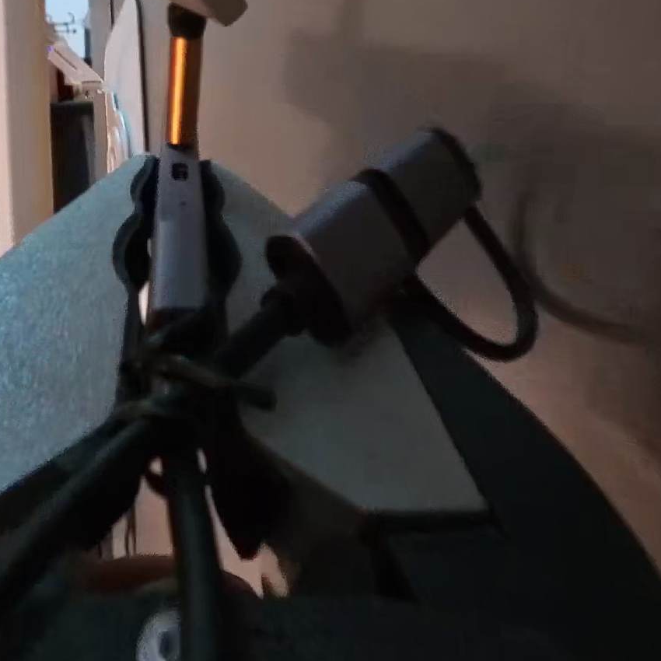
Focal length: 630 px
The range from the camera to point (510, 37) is 11 centimetres.
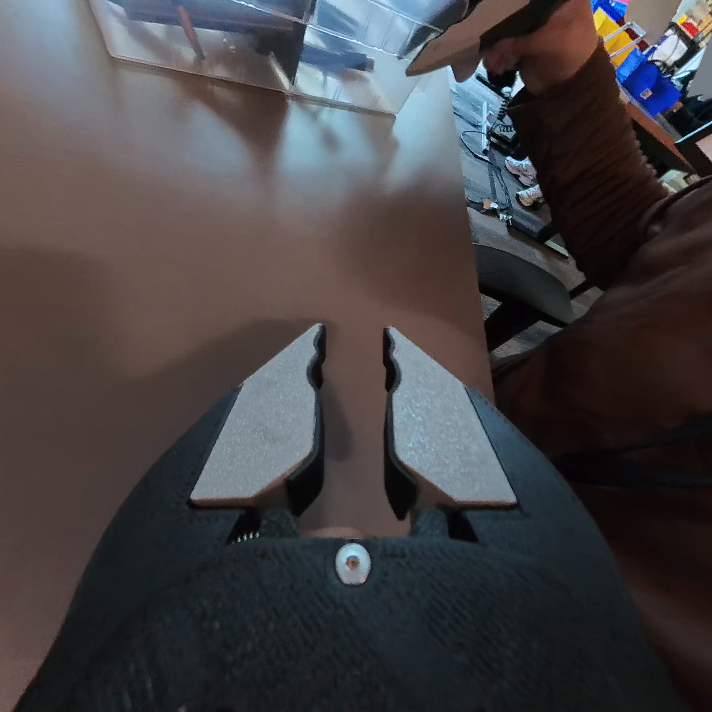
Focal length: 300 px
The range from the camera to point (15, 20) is 19 centimetres.
